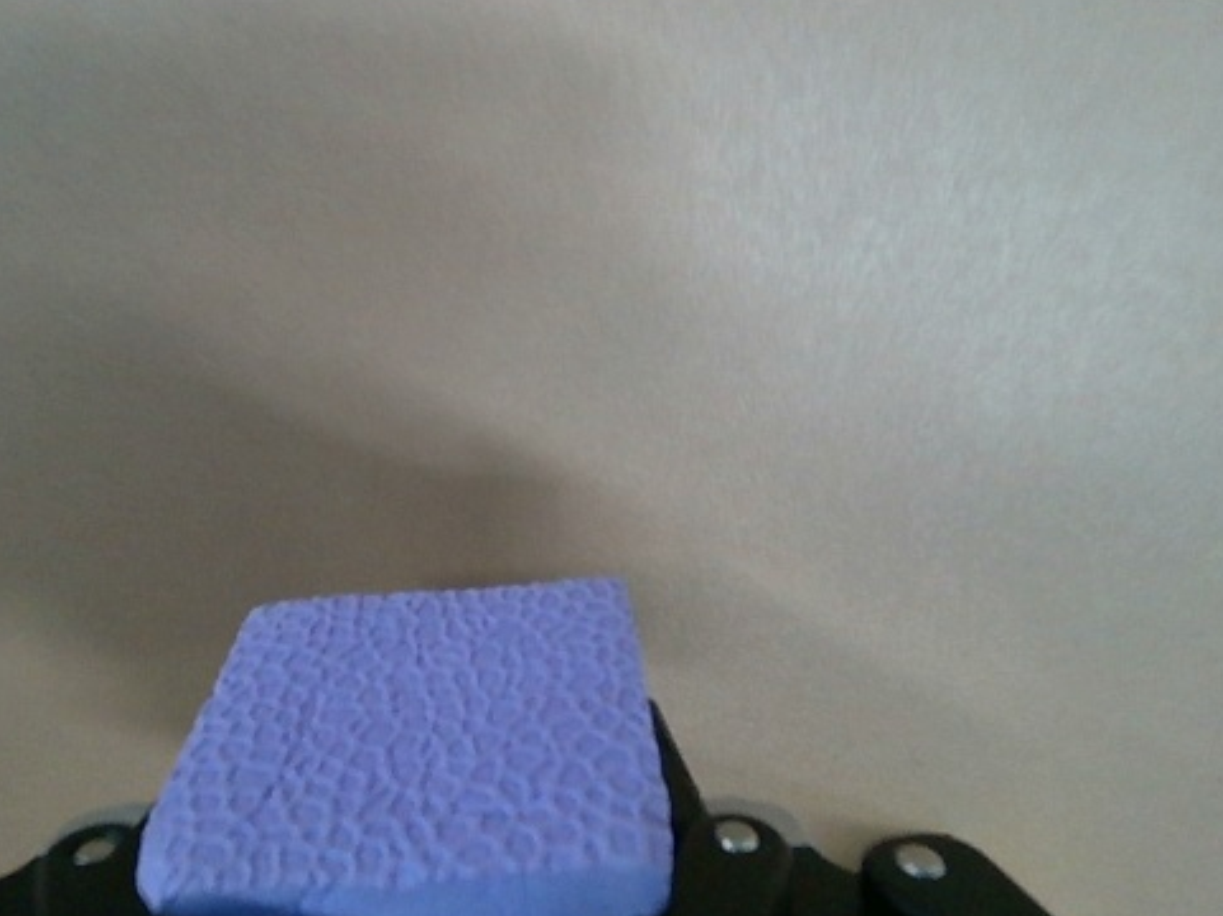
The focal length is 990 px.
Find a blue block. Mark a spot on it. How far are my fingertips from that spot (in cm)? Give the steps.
Where the fingertips would meet: at (447, 736), depth ≈ 16.4 cm
Blue block: at (413, 795), depth ≈ 10.8 cm
Forward = object depth − fingertip depth = 10.8 − 16.4 = -5.6 cm
Right of the fingertips ≈ 0.0 cm
Down from the fingertips ≈ -1.4 cm
Straight-line distance = √(forward² + right² + down²) = √((-5.6)² + 0.0² + (-1.4)²) = 5.8 cm
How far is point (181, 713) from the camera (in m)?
0.208
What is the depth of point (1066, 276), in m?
0.181
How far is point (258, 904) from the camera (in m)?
0.098
